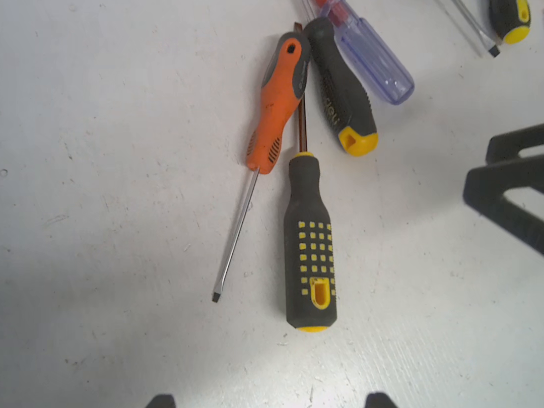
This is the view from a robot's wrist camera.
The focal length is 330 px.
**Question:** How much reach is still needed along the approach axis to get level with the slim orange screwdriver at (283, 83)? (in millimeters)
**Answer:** 148 millimeters

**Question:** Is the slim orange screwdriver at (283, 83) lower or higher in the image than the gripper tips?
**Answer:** Higher

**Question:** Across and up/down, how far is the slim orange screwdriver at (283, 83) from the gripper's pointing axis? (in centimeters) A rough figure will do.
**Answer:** Right: 2 centimeters, then up: 6 centimeters

